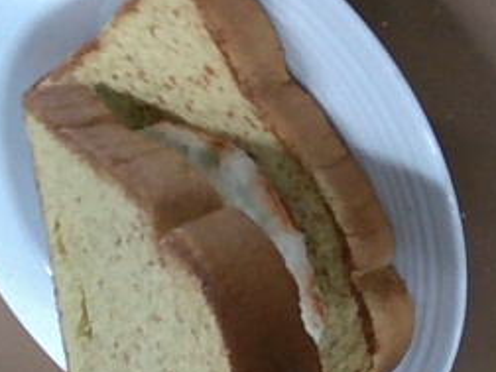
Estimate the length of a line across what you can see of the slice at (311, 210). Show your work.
Actual span: about 12.4 cm
Endpoints: (126, 1), (412, 323)
Span in the image = sqrt((412 - 126)^2 + (323 - 1)^2) = 431 px
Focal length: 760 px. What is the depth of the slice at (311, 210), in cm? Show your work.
Distance from the camera = focal length * actual span / span in the image = 760 * 12.4 / 431 = 21.9 cm
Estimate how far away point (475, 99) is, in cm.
22.4
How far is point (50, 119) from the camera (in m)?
0.208
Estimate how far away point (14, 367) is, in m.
0.429
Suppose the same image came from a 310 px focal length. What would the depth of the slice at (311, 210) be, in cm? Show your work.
Distance from the camera = focal length * actual span / span in the image = 310 * 12.4 / 431 = 8.9 cm
